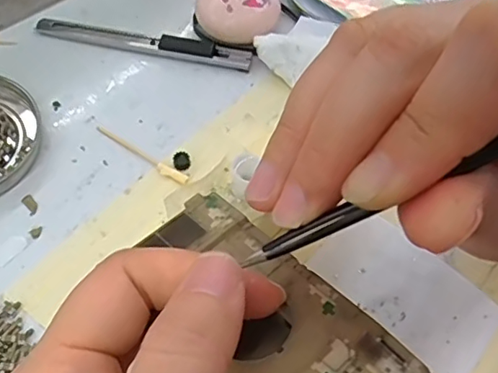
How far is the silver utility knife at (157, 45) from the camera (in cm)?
31.9
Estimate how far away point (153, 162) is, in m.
0.282
